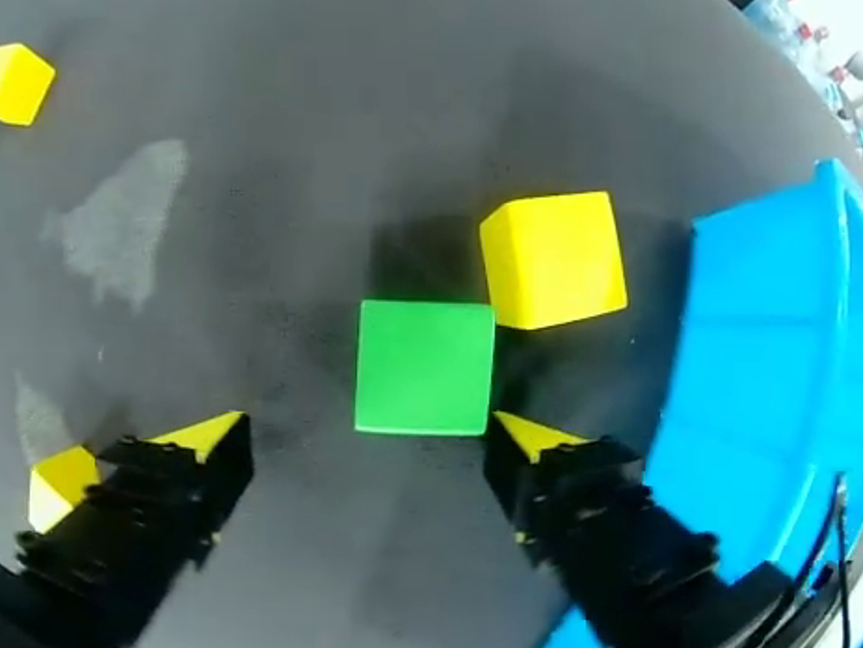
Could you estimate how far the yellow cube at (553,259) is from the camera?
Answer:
8.2 centimeters
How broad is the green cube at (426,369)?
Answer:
2.9 centimeters
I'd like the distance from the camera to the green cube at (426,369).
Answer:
8.0 centimeters
